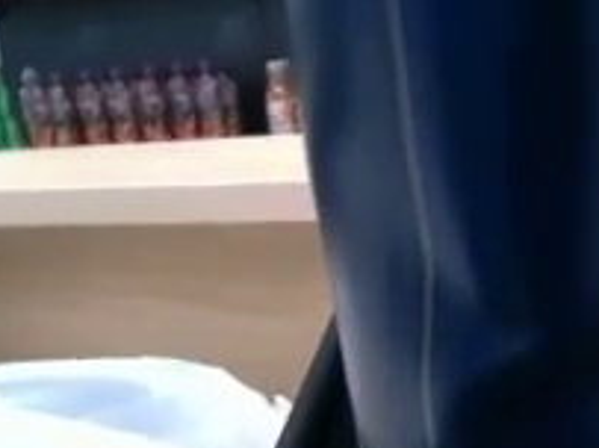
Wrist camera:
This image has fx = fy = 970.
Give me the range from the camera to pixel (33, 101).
Approximately 2076mm
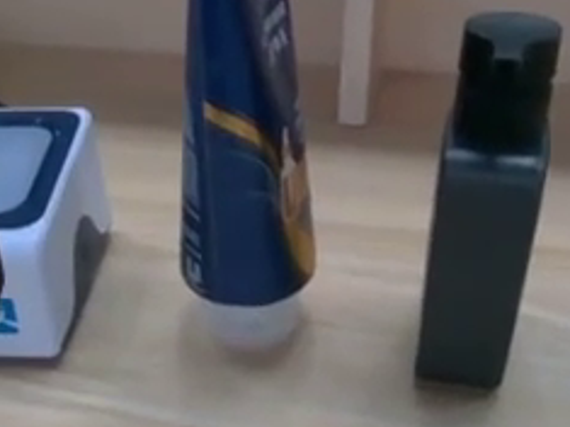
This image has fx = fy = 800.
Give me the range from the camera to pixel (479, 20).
Approximately 266mm
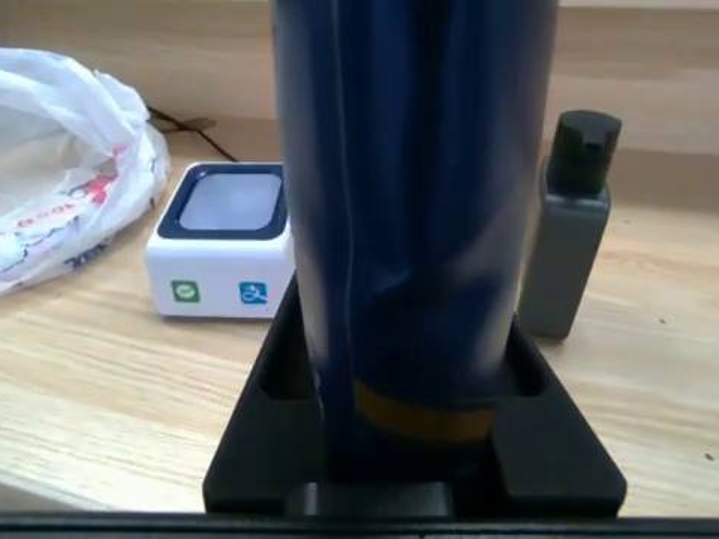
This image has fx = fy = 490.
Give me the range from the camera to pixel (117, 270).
Approximately 388mm
